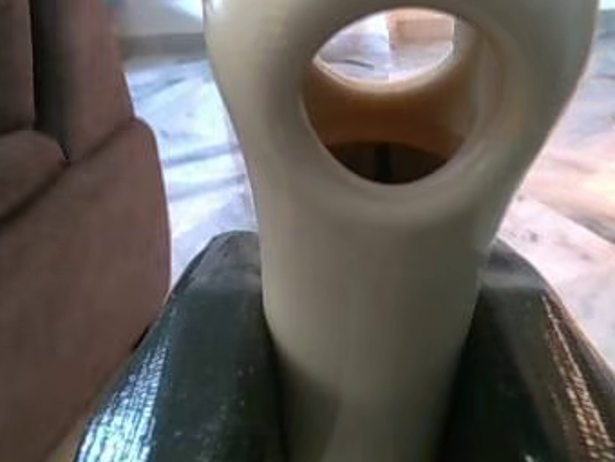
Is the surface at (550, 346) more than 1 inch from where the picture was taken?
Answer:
Yep.
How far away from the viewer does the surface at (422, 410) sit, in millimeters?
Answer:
74 millimeters.
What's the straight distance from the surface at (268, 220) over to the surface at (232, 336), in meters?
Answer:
0.012 meters.
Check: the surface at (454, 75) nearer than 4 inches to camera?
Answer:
Yep.
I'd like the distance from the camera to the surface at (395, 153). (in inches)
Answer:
2.8 inches.
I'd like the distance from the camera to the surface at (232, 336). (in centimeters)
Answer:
6.9 centimeters.
